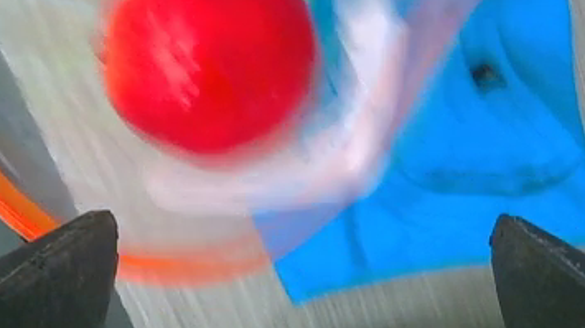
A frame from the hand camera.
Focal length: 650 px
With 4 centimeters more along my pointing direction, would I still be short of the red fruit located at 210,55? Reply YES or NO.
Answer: YES
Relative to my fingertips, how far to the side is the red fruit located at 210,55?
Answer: left: 3.0 centimeters
